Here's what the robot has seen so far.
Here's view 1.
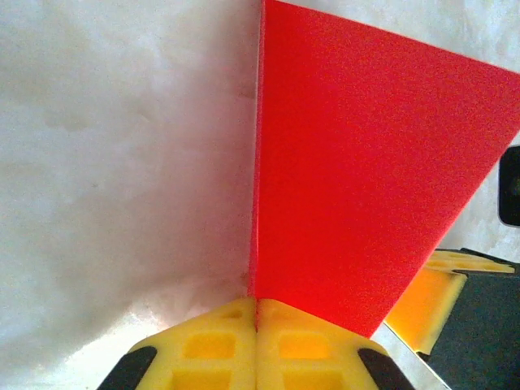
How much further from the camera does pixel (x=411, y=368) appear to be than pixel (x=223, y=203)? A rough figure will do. 5 inches
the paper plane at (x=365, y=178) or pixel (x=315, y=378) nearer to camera Pixel (x=315, y=378)
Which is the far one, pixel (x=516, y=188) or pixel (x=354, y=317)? Pixel (x=516, y=188)
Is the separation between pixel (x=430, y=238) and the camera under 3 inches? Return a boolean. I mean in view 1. False
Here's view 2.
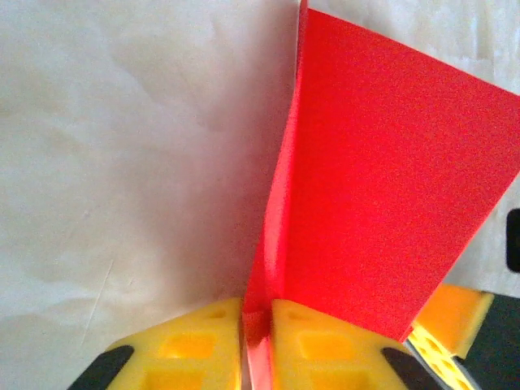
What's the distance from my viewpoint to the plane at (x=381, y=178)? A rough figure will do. 4 inches
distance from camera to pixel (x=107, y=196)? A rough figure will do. 3 inches
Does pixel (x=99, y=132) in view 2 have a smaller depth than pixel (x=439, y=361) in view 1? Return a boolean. True
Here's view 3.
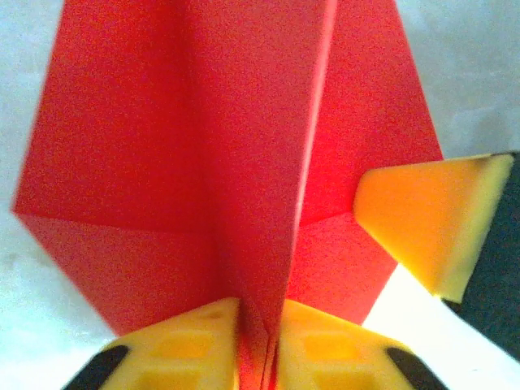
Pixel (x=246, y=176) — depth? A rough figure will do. 3 inches
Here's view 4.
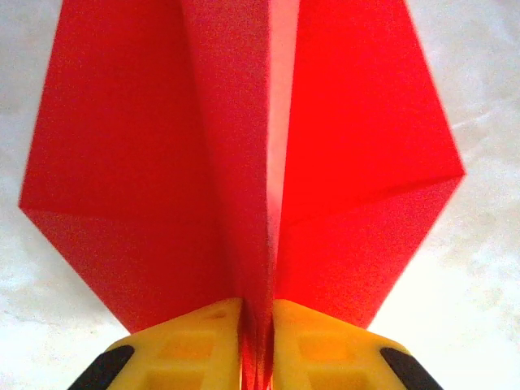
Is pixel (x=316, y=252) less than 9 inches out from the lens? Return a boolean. True
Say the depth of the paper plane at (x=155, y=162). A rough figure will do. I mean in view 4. 4 inches
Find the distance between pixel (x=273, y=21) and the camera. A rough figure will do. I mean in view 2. 4 inches
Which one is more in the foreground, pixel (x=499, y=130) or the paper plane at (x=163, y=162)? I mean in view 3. The paper plane at (x=163, y=162)
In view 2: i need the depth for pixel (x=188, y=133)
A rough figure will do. 4 inches
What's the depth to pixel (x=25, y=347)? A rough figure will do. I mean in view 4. 4 inches
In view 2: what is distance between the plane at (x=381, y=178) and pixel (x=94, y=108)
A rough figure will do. 3 inches
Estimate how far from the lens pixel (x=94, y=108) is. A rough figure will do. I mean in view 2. 3 inches
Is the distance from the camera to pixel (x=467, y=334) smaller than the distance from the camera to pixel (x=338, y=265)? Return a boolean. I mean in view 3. False
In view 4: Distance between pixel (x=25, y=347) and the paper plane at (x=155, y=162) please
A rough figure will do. 3 inches
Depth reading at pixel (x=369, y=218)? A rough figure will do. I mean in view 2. 4 inches
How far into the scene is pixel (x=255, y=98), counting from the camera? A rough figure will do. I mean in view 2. 4 inches
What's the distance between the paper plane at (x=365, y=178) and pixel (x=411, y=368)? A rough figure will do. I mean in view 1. 8 inches
